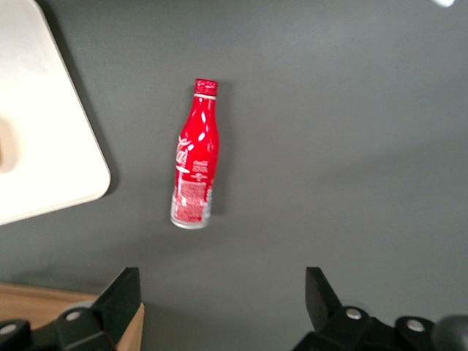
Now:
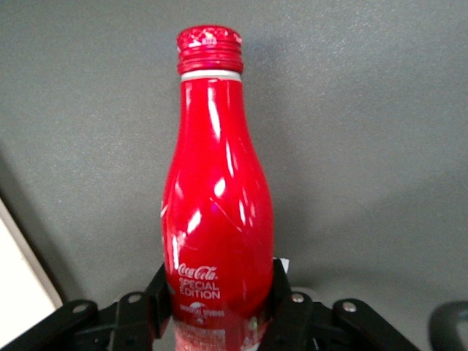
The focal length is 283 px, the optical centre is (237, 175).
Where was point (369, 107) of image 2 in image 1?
[253, 114]
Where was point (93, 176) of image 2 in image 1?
[134, 120]
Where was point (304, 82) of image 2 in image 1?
[230, 99]
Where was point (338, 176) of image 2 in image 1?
[237, 138]
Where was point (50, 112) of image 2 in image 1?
[118, 88]
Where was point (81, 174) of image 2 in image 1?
[128, 118]
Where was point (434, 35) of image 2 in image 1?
[280, 92]
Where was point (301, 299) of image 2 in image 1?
on the gripper
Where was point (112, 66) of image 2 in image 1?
[151, 74]
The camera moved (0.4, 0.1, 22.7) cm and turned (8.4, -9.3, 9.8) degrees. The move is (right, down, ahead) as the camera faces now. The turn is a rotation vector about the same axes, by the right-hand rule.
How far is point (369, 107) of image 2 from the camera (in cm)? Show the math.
Match in image 1: (253, 114)
Lens distortion: small
Corrected for the turn = (253, 114) rotated by (-8.4, 9.3, -9.8) degrees = (292, 150)
Parallax in x = 292 − 369 = -77 px
Pixels from centre = 292 − 237 = 55 px
Depth = (focal length × move right − pixels from centre × move ahead) ÷ parallax = (283 × 0.4 − 55 × 22.7) ÷ (-77) = (113.2 − 1248.5) ÷ (-77) = -1135.3 ÷ (-77) = 14.7 cm
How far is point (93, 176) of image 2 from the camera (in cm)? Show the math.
Match in image 1: (134, 120)
Lens distortion: small
Corrected for the turn = (134, 120) rotated by (-8.4, 9.3, -9.8) degrees = (181, 177)
Parallax in x = 181 − 93 = 88 px
Pixels from centre = 181 − 237 = -56 px
Depth = (focal length × move right − pixels from centre × move ahead) ÷ parallax = (283 × 0.4 − (-56) × 22.7) ÷ 88 = (113.2 − (-1271.2)) ÷ 88 = 1384.4 ÷ 88 = 15.7 cm
